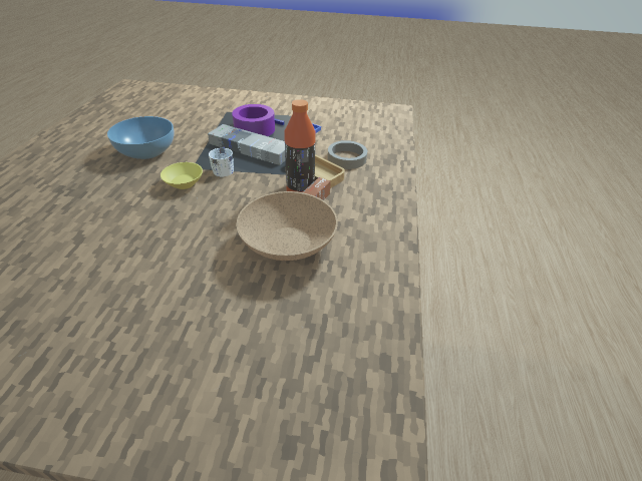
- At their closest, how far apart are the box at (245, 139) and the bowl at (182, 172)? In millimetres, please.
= 126
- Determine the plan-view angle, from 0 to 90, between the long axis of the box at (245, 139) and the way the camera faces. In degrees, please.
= 64
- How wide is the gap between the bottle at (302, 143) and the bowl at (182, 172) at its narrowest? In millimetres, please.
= 181
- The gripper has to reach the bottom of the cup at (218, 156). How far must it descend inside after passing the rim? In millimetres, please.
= 40
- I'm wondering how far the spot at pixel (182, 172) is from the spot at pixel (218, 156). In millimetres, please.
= 88
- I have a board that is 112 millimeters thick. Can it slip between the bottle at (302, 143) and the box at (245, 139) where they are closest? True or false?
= false
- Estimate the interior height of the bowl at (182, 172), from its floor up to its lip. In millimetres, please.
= 22
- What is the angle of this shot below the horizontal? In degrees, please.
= 42
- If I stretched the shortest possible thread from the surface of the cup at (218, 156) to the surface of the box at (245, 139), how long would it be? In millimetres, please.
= 60
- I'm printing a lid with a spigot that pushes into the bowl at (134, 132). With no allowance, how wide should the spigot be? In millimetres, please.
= 141
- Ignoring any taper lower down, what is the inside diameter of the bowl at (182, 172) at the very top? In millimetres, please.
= 84
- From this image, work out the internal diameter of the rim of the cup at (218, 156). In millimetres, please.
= 49
